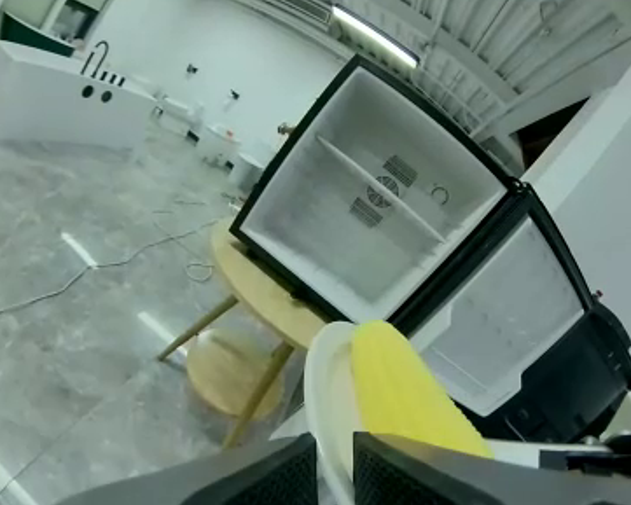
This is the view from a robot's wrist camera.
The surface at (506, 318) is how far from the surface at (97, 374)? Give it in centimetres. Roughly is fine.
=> 126cm.
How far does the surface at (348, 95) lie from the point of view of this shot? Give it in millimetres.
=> 534mm.
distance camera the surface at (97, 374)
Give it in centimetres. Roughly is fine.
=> 73cm.
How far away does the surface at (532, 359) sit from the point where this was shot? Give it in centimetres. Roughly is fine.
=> 50cm.
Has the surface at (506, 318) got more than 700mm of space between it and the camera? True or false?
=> False.
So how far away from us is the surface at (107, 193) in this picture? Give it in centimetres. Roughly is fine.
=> 168cm.
